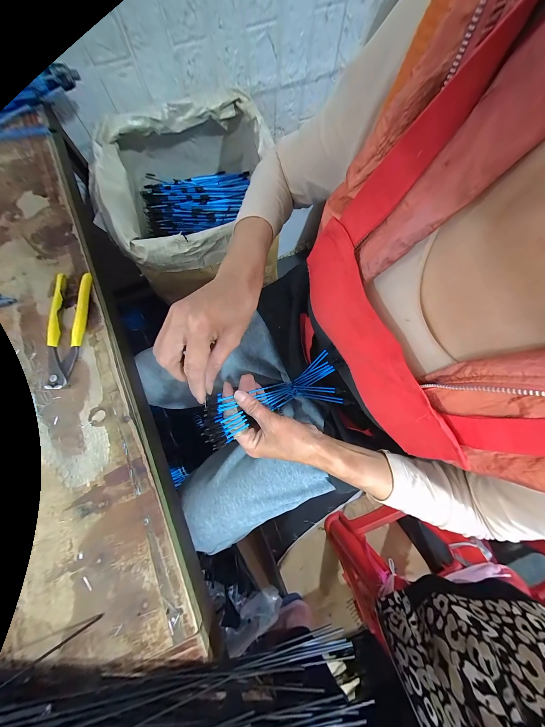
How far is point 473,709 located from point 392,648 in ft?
0.427

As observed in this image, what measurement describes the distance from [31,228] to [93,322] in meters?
0.187

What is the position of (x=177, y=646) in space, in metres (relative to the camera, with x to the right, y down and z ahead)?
(-0.106, 0.316, 0.256)

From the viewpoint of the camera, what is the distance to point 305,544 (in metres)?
0.906

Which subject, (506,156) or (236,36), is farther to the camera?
(236,36)

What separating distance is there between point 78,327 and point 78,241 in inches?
5.65

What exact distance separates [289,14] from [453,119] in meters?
0.635

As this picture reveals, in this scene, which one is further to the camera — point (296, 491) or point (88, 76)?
point (88, 76)

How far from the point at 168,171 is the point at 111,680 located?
2.894 ft

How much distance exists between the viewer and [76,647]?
25.3 centimetres

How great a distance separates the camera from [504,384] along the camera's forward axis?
0.450ft

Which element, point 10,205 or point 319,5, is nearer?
point 10,205

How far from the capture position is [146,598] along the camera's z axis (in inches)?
10.41

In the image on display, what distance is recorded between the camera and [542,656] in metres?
0.357

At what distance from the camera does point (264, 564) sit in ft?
2.541

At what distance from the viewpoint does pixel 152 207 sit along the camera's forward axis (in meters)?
0.570

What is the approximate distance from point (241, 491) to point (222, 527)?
0.051m

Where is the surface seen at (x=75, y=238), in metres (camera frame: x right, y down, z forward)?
(-0.300, -0.191, 0.349)

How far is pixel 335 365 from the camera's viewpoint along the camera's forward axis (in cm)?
29.5

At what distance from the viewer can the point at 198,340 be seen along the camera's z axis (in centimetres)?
20.2

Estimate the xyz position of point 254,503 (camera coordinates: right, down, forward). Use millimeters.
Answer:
(-27, 207, 338)

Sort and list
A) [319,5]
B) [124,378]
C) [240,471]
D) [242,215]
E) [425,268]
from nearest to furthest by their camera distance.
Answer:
[425,268] → [242,215] → [124,378] → [240,471] → [319,5]

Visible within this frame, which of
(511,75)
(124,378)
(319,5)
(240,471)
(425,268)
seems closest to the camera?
(511,75)
